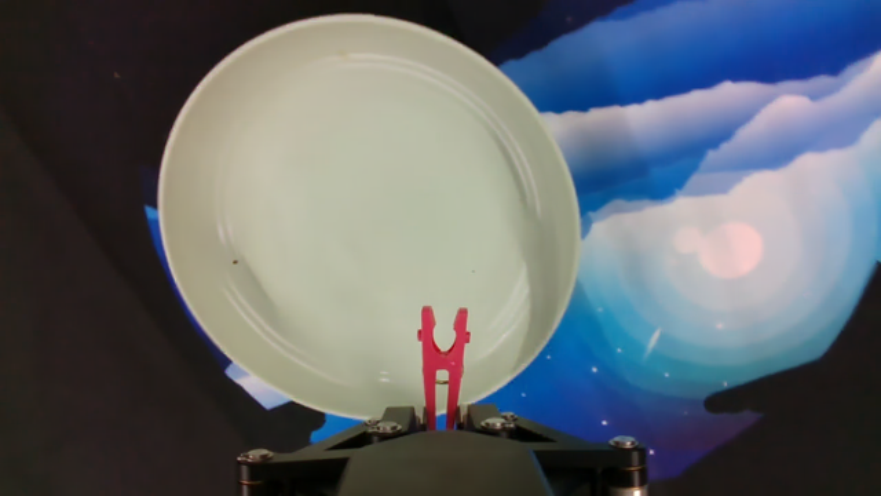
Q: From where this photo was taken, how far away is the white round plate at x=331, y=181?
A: 0.310 m
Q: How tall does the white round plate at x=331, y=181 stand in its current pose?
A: 0.027 m
